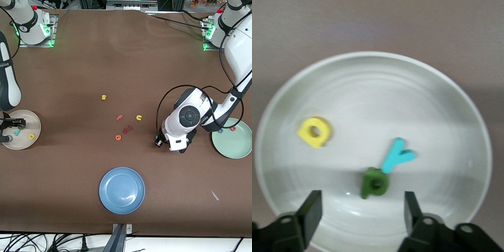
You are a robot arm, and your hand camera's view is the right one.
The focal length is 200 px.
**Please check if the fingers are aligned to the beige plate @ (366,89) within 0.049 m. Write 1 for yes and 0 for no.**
0

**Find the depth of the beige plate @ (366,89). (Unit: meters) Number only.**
0.169

